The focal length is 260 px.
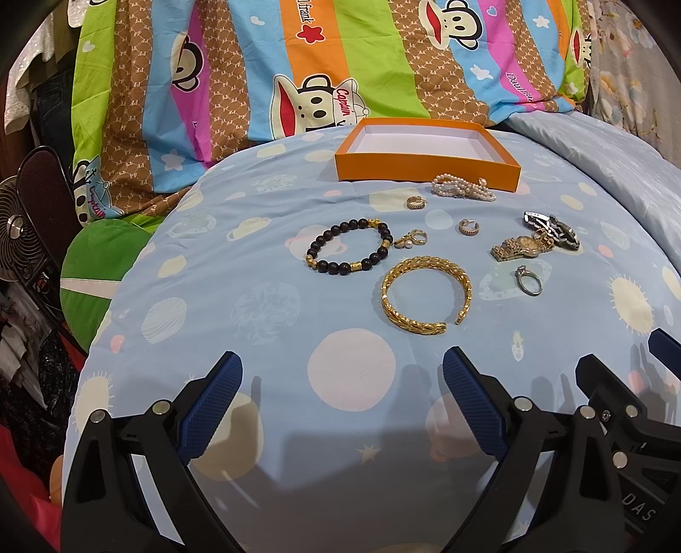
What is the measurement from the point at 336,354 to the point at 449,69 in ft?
2.226

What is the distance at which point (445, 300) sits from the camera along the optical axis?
0.502 feet

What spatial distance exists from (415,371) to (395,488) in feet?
0.200

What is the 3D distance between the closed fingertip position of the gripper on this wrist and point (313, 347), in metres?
0.021

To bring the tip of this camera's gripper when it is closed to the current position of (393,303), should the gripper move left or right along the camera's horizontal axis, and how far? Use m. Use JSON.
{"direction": "right", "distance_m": 0.033}

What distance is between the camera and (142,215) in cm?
45.3

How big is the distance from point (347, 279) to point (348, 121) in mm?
445

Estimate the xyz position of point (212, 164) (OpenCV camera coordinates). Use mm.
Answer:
(-309, -269, 539)

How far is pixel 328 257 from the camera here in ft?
0.646

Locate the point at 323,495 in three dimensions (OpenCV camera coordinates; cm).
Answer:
(-0.8, 9.9, 8.7)

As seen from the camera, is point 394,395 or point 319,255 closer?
point 394,395

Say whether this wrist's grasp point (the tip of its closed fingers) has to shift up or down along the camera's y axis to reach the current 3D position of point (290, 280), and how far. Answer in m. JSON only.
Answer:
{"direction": "up", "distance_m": 0.032}

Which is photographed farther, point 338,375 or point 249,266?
point 249,266

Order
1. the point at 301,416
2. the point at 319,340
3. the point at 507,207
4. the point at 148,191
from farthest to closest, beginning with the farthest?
the point at 148,191 > the point at 507,207 > the point at 319,340 > the point at 301,416

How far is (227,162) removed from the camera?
41.7 cm

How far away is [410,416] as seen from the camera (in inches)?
4.32

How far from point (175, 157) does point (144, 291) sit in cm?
47.6

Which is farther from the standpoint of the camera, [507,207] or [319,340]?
[507,207]

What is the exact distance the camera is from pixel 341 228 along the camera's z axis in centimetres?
21.5

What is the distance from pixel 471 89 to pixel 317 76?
366 millimetres

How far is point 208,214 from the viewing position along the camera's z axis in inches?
10.96

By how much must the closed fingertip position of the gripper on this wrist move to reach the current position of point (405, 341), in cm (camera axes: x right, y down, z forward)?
(3.7, 0.1, 0.9)

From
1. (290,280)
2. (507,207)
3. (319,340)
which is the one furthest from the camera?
(507,207)

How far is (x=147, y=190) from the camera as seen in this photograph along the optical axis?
453 millimetres

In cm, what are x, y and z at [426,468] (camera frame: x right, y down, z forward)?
(3.9, 8.6, 9.0)

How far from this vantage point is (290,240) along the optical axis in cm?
21.8

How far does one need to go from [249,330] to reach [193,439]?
98 millimetres
